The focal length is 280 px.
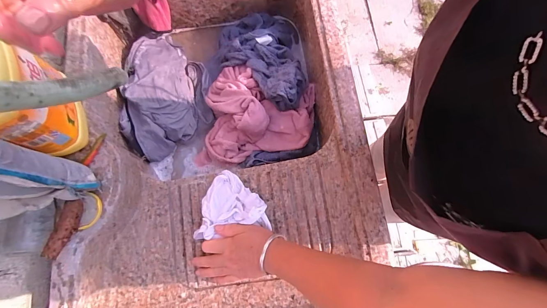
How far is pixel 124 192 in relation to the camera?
48.0cm

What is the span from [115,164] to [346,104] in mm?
423

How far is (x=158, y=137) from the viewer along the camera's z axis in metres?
0.623

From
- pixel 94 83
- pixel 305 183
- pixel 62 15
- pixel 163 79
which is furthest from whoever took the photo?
pixel 163 79

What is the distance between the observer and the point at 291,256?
0.386 metres

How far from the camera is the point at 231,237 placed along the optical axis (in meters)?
0.463

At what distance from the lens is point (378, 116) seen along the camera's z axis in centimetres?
132.9

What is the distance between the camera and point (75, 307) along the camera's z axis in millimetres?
425

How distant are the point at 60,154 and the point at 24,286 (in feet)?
0.696

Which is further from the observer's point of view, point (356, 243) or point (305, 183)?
point (305, 183)

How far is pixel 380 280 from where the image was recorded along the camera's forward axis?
0.283 meters

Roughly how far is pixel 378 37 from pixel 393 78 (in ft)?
0.930

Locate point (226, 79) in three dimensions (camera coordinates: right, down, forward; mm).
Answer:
(-110, -176, 648)

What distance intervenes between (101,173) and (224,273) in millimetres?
268

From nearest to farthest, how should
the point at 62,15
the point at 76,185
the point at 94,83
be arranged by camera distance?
the point at 62,15 → the point at 94,83 → the point at 76,185

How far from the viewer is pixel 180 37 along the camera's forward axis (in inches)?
28.45

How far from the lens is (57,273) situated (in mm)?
425

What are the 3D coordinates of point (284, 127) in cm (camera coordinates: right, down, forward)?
(2.5, -6.0, 62.0)

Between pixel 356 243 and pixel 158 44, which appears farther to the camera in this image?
pixel 158 44

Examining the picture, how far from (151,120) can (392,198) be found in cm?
63.8

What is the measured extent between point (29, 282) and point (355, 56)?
1530mm

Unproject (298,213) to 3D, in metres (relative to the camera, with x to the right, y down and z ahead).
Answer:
(0.045, 0.107, 0.499)

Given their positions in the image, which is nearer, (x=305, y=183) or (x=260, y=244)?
(x=260, y=244)
